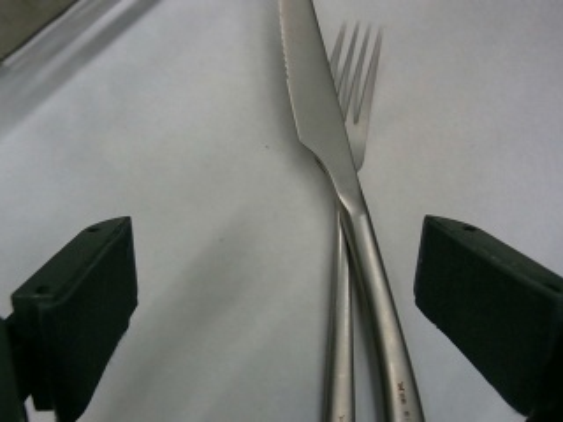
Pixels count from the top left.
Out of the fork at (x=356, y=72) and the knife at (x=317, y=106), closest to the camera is the knife.
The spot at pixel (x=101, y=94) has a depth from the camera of 0.15 metres.
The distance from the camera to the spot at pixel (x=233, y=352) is 0.15 metres.
